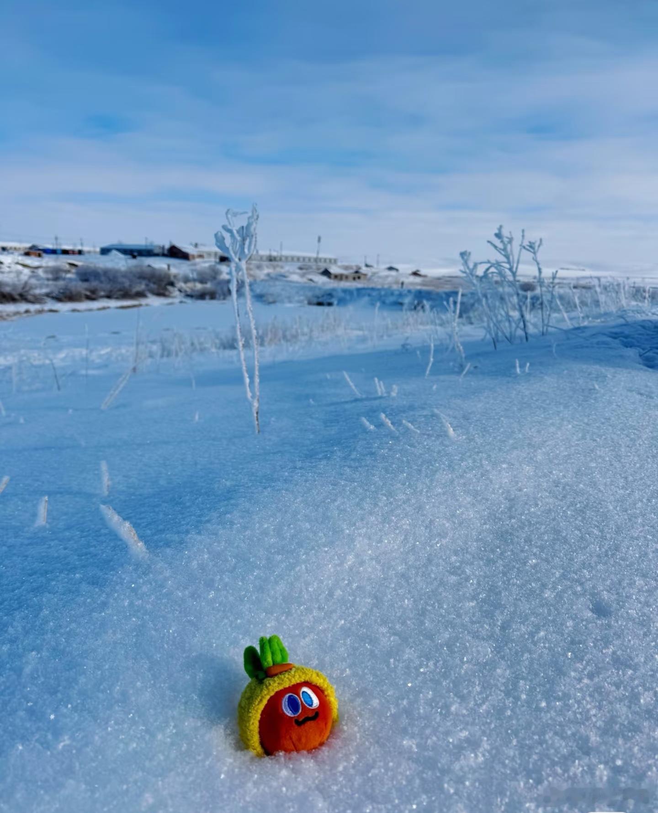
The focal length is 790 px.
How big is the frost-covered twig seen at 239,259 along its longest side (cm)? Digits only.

38.0

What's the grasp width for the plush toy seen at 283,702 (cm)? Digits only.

9.0

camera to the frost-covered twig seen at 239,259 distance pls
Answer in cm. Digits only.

134.0

